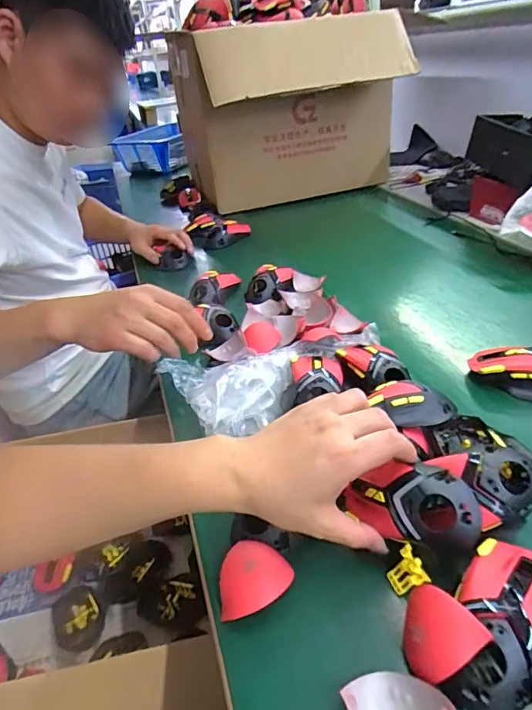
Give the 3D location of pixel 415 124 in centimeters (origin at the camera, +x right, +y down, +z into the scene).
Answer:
(47.7, -73.6, 144.9)

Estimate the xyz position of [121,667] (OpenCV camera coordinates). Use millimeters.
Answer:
(-142, 304, 462)

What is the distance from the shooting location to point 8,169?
0.71 m

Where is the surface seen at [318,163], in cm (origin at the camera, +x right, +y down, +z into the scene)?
(13.6, -49.2, 117.3)

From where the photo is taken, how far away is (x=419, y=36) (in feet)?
3.86

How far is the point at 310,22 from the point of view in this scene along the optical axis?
3.237ft

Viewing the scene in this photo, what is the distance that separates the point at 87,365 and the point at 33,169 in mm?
354

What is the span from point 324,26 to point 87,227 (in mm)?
708

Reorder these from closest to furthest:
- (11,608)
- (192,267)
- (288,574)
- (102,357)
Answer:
1. (288,574)
2. (11,608)
3. (102,357)
4. (192,267)

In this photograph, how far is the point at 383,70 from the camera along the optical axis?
1044 millimetres

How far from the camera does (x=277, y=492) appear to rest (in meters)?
0.34

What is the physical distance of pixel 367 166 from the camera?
120.9cm

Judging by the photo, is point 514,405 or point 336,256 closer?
point 514,405

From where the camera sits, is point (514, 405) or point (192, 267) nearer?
point (514, 405)

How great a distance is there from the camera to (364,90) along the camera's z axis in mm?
1056

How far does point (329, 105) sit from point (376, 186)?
0.859ft

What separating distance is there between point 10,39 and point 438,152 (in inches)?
44.69

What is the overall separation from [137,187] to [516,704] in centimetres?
175.9

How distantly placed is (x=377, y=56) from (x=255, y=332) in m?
0.81

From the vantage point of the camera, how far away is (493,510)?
365 millimetres

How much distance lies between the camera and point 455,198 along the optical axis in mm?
1028

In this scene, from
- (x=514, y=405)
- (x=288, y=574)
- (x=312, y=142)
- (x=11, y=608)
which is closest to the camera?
(x=288, y=574)

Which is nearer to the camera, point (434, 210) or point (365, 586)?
point (365, 586)
